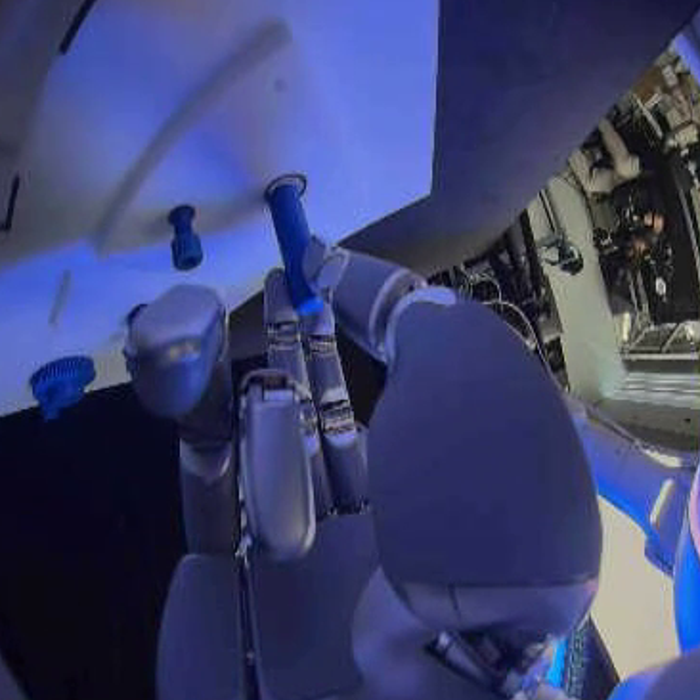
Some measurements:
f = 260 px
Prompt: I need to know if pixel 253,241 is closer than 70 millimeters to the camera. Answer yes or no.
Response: no

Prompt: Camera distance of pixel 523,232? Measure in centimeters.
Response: 48.9 centimeters

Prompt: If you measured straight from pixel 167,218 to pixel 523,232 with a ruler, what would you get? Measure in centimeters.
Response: 64.4 centimeters

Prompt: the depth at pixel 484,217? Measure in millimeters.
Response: 313 millimeters

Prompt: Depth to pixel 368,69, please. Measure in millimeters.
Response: 78 millimeters

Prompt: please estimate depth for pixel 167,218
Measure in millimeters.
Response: 94 millimeters

